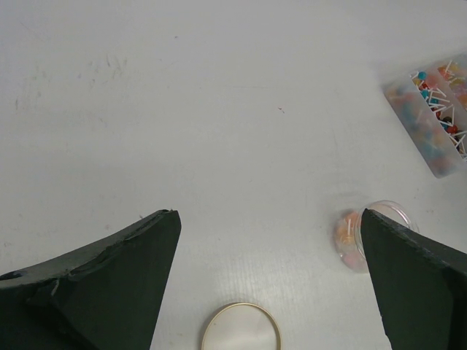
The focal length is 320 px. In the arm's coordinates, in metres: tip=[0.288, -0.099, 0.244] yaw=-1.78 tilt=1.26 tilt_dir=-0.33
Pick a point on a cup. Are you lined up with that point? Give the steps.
Cup: pixel (350, 237)
Going straight down, the gripper lands at: (199, 263)
Gap right in the picture ≈ 0.189 m
Gap up in the picture ≈ 0.039 m
Picture right, in the arm's axes = (cos(yaw), sin(yaw)) = (cos(-1.78), sin(-1.78)) = (-0.208, -0.978)
Picture up, in the arm's axes = (-sin(yaw), cos(yaw)) = (0.978, -0.208)
Move = gap right × picture right + gap up × picture up = 0.189 × (-0.208, -0.978) + 0.039 × (0.978, -0.208) = (-0.001, -0.193) m
New position = tip + move = (0.288, -0.099) + (-0.001, -0.193) = (0.287, -0.292) m
Length of the move = √((-0.001)² + (-0.193)²) = 0.193 m
Lined up (within 0.02 m)? 0.193 ≥ 0.02, so no
